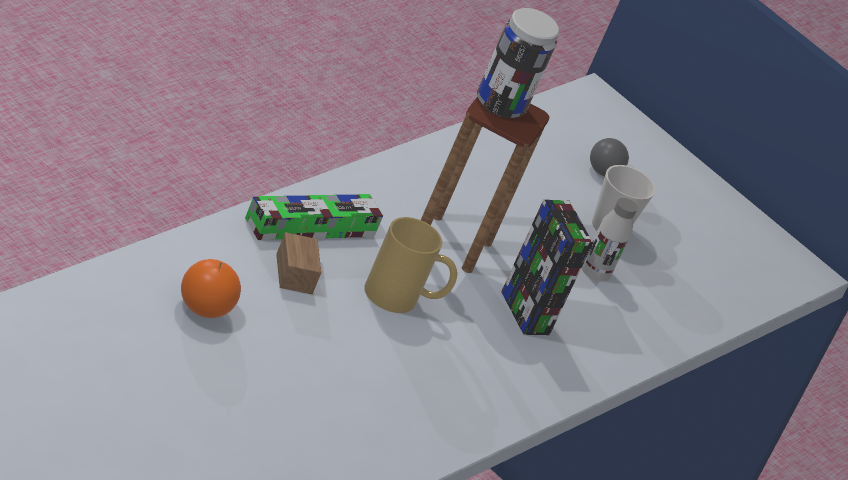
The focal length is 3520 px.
Prompt: the depth at the spot at [0, 161]?
Response: 5.91 meters

Prompt: the depth at the ball at [608, 155]?
Response: 5.11 meters

Prompt: the depth at the block at [298, 263]?
Response: 4.66 meters

Prompt: the depth at the spot at [525, 125]?
Response: 4.75 meters

Prompt: the depth at the spot at [448, 113]?
Response: 6.48 meters

Prompt: the depth at the mug at [407, 266]?
Response: 4.67 meters

Prompt: Of the spot at [264, 407] and the spot at [558, 96], which lies nearer to the camera?
Response: the spot at [264, 407]

Prompt: Can you tell how far the box at [546, 267] is from the camera?
Response: 4.73 meters

